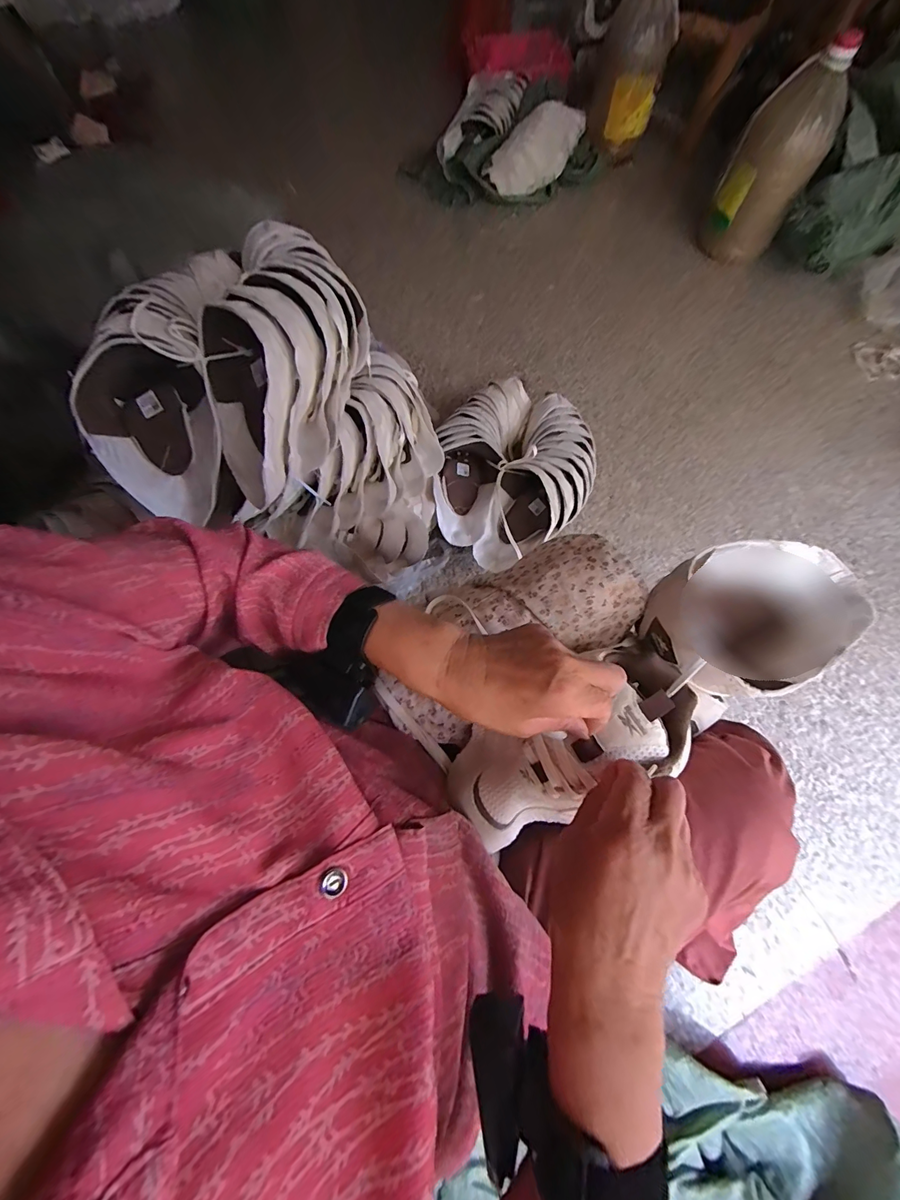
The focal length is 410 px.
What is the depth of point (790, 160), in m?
0.97
